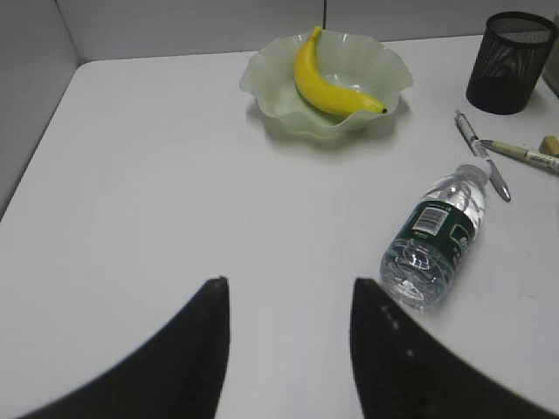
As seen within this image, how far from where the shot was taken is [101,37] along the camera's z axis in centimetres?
66.6

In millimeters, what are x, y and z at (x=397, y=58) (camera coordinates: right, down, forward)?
(156, -179, 570)

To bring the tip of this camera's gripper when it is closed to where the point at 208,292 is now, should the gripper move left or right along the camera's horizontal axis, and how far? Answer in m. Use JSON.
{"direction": "left", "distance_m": 0.020}

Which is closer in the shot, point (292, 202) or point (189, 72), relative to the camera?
point (292, 202)

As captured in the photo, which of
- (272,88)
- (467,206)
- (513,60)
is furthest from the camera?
(272,88)

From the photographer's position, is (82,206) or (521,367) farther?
(82,206)

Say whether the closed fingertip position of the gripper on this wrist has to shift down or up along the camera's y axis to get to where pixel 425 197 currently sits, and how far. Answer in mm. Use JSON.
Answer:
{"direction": "up", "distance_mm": 31}

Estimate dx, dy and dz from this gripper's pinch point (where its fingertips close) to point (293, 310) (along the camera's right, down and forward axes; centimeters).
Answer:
(0.9, 6.8, 26.0)

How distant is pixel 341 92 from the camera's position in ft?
1.756

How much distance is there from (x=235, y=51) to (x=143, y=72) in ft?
0.486

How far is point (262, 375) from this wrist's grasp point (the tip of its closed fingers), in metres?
0.249

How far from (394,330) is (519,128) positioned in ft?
1.763

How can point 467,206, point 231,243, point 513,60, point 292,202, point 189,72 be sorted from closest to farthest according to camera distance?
point 467,206 < point 231,243 < point 292,202 < point 513,60 < point 189,72

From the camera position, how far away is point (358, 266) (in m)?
0.408

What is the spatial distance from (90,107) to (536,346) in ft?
1.936

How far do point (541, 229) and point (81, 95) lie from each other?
608 millimetres

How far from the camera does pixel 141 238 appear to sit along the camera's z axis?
44.2 centimetres

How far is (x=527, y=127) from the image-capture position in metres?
0.539

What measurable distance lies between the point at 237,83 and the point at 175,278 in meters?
0.334

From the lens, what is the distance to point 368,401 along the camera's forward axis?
101 millimetres

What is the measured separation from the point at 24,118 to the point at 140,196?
194mm

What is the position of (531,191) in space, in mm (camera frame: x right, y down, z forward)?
(271, -2, 466)

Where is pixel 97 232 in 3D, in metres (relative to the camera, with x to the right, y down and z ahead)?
(-0.190, 0.041, 0.450)

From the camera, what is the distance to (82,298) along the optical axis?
1.303ft

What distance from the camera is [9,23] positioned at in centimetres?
51.4

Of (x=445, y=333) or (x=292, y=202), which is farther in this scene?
(x=292, y=202)

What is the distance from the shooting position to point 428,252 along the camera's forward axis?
0.351 m
